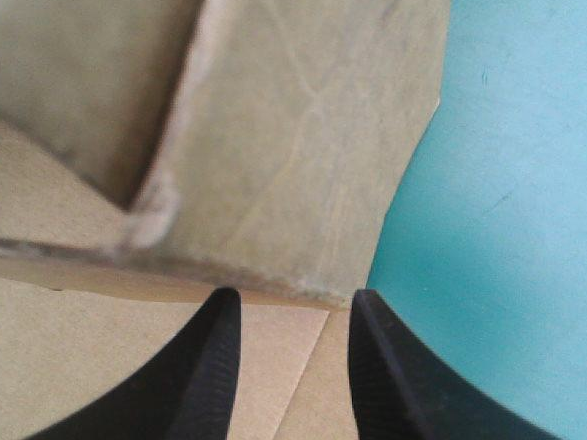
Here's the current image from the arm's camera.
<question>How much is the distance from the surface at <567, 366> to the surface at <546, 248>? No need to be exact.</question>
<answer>about 2 inches</answer>
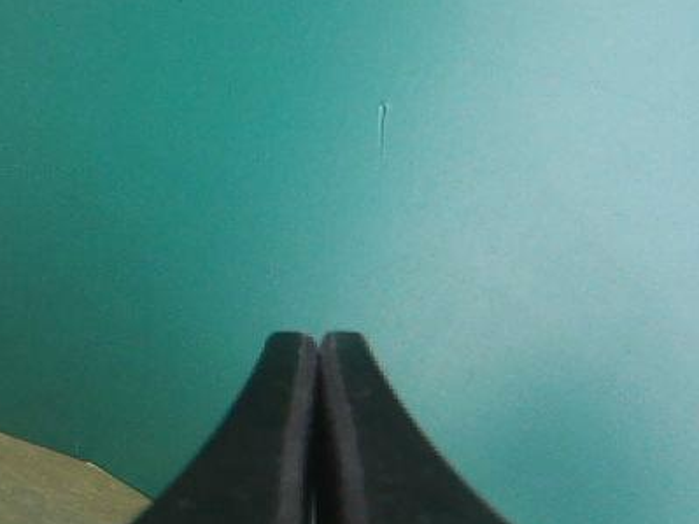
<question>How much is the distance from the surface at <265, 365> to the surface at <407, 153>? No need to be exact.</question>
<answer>about 8 inches</answer>
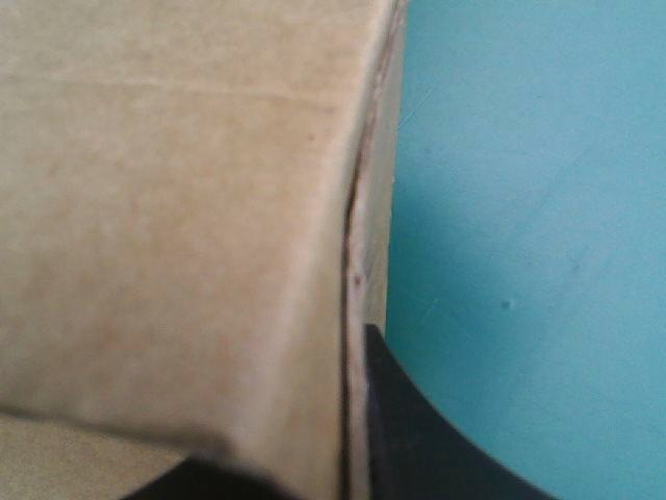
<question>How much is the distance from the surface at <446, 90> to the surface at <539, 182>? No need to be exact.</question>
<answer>about 3 inches</answer>
